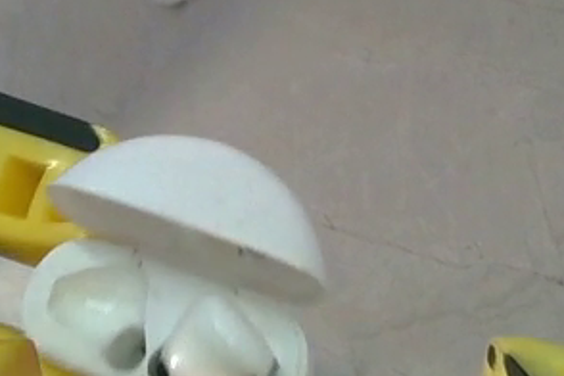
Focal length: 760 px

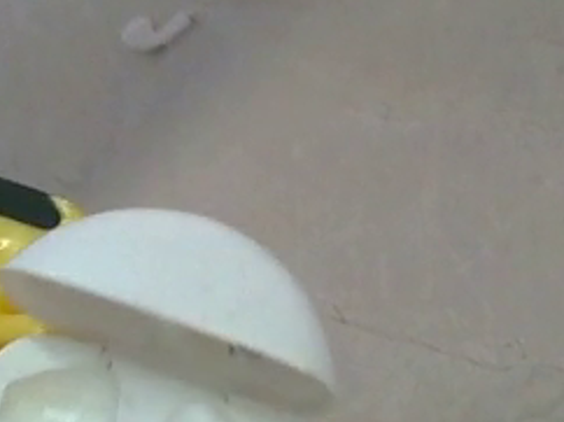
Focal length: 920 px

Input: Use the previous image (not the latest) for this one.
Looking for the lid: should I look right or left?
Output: left
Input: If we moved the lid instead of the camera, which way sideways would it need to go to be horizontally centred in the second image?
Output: right
